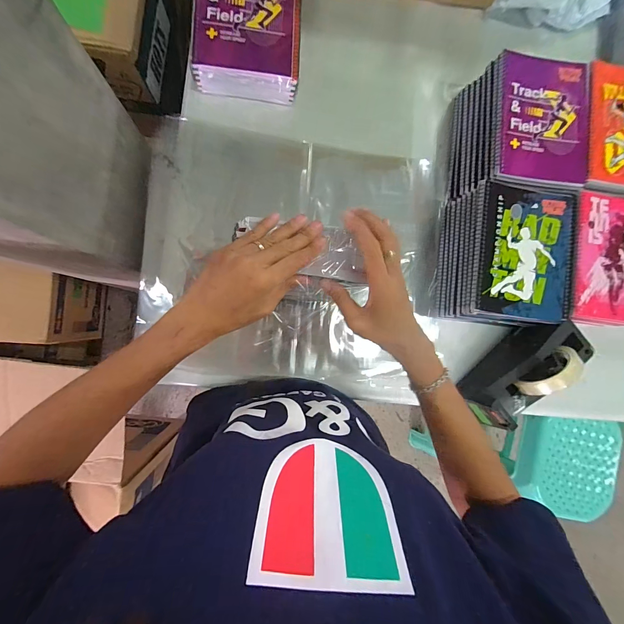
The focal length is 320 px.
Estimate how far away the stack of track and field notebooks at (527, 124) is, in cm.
54.5
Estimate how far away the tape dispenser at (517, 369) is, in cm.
51.6
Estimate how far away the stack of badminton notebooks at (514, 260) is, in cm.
52.5
